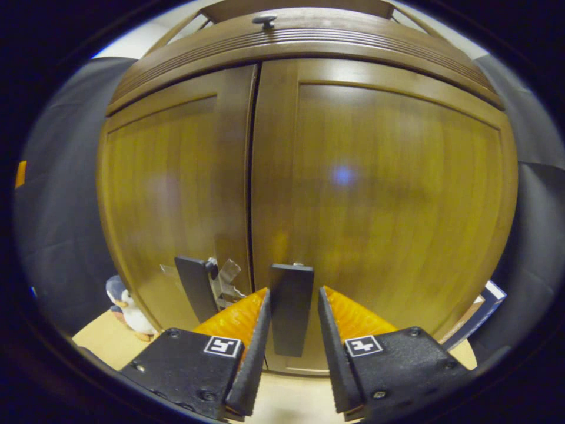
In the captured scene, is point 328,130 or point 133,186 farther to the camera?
point 133,186

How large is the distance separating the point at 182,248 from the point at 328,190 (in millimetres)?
155

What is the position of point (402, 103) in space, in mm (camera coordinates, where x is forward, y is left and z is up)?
(100, -91, 97)

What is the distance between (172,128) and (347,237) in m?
0.19

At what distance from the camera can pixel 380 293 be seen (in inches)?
5.69

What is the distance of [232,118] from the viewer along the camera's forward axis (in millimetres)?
129

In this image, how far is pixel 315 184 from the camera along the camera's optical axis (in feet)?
0.43

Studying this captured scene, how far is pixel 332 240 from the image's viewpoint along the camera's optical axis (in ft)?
0.46

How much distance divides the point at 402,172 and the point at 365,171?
30mm

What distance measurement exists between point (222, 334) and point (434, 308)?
0.23 meters

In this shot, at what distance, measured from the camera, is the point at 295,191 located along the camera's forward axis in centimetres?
13.6

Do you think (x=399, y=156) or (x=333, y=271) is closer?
(x=399, y=156)

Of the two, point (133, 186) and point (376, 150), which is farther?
point (133, 186)

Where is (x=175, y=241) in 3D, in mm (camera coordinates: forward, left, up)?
(173, 113, -34)

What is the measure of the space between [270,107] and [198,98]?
0.243ft

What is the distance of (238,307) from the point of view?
0.11m

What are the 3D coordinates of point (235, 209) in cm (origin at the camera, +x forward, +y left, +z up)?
(14.8, 3.8, 0.2)

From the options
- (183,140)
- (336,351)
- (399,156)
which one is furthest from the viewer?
(183,140)

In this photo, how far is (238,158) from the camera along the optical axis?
136 mm

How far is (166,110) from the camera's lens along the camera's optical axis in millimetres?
139

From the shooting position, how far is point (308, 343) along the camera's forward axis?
17.6cm

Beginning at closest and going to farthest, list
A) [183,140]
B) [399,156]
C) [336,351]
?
[336,351], [399,156], [183,140]

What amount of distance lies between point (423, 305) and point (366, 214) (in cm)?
14.9
